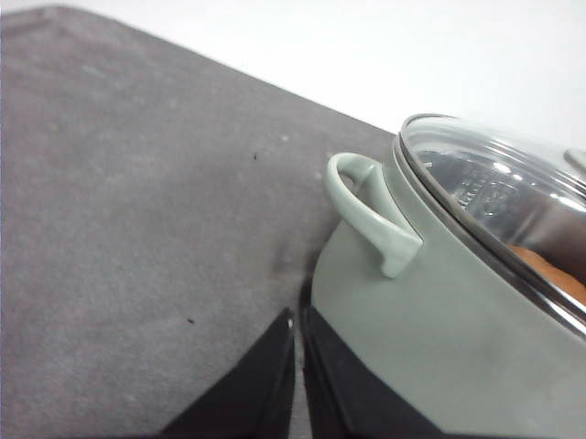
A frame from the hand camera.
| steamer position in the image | <439, 339> |
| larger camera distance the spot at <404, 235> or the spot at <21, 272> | the spot at <21, 272> |
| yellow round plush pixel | no yellow round plush visible |
